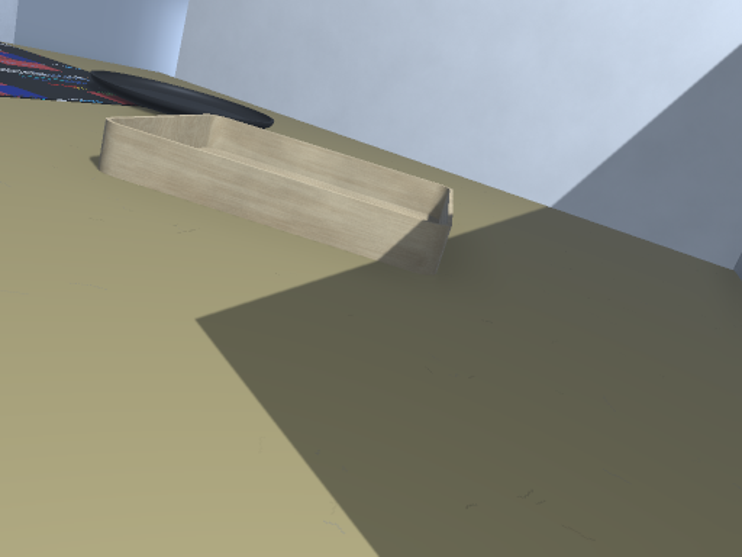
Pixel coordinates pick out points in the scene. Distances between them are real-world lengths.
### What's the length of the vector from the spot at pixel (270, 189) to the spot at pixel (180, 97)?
41.9 cm

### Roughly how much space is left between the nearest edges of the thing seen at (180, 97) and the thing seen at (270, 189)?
9.5 cm

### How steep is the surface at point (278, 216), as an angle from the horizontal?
90°

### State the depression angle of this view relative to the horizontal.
17°

